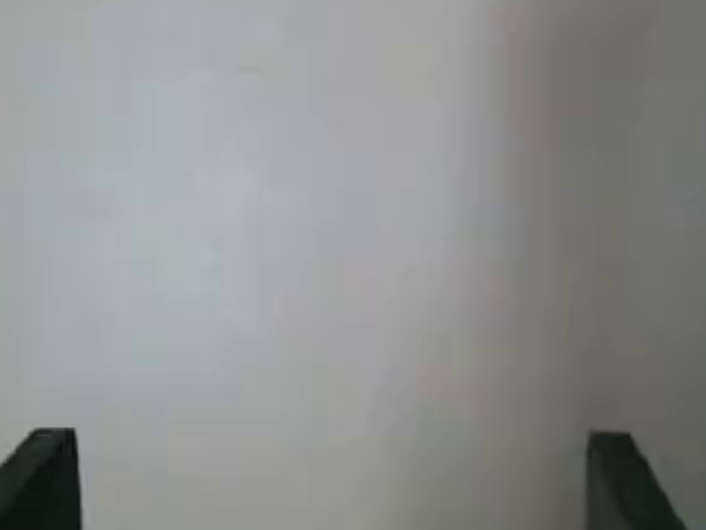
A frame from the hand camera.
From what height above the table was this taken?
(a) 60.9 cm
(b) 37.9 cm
a
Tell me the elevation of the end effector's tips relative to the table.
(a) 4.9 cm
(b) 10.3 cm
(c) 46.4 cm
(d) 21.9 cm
c
